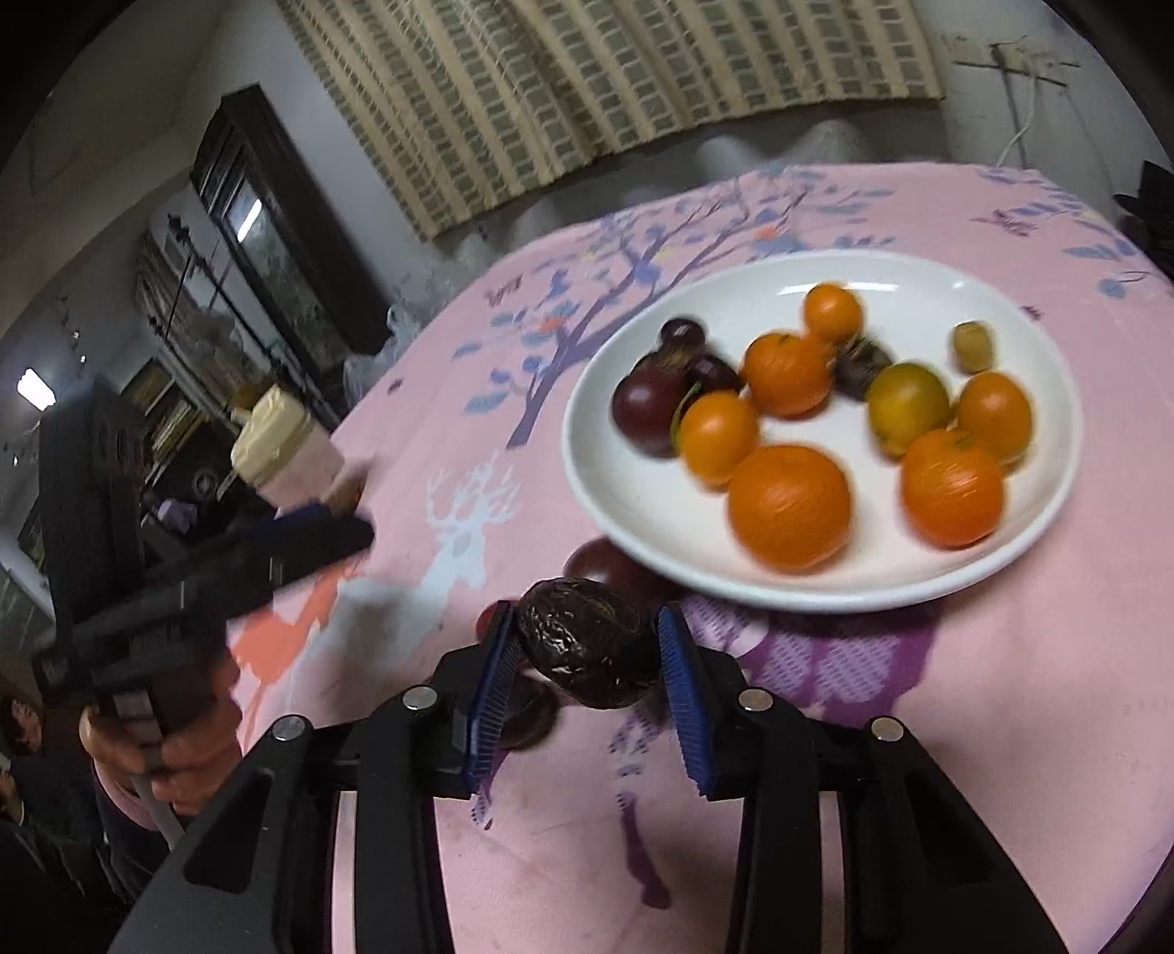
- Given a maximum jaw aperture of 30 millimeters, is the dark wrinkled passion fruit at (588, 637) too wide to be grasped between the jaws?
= Yes.
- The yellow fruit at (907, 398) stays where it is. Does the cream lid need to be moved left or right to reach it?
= right
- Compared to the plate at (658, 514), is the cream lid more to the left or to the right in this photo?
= left
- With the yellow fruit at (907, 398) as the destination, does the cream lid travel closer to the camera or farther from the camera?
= closer
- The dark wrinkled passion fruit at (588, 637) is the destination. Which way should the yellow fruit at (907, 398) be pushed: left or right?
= left
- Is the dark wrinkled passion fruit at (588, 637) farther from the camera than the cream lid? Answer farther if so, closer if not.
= closer
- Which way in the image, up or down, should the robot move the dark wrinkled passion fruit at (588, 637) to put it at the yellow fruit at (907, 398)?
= up
